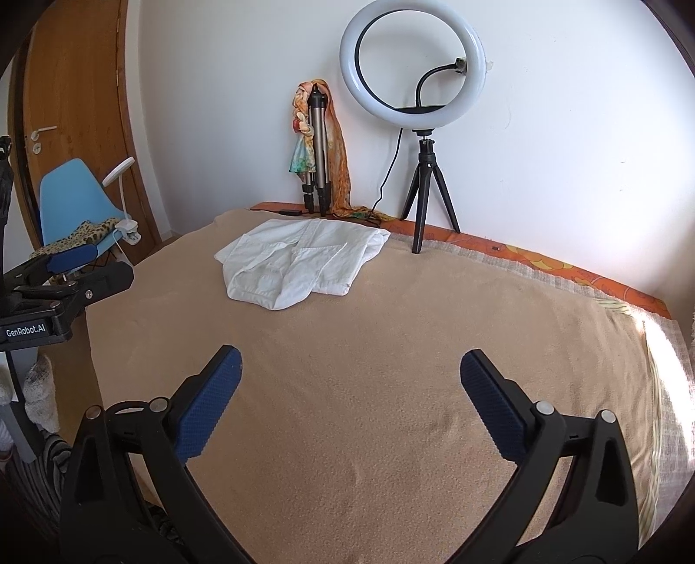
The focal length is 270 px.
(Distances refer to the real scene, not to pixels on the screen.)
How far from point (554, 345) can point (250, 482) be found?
0.37 metres

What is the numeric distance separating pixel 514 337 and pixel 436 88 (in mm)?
451

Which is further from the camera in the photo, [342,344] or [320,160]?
[320,160]

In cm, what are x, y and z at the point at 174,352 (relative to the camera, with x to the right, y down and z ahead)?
(-24.0, 11.0, 30.0)

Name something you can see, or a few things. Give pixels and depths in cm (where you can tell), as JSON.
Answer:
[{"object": "blue chair", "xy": [74, 204]}, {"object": "white shirt", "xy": [300, 265], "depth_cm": 38.4}, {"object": "blanket", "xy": [369, 391], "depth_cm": 25.0}]

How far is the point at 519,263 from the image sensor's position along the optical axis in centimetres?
41.1

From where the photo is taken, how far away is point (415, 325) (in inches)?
12.65

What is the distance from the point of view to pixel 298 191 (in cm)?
74.4

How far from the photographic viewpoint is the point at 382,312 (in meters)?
0.35

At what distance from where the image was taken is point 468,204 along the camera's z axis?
49.9 centimetres

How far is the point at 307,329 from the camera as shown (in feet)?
1.08

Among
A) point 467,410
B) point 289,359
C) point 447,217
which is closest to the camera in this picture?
point 467,410

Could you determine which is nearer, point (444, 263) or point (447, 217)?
point (444, 263)

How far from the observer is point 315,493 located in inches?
6.45

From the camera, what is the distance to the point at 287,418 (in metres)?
0.23

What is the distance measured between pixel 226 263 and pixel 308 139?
1.106 feet

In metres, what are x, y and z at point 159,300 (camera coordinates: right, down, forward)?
(-0.349, 0.050, 0.402)

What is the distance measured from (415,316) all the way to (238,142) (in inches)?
31.48
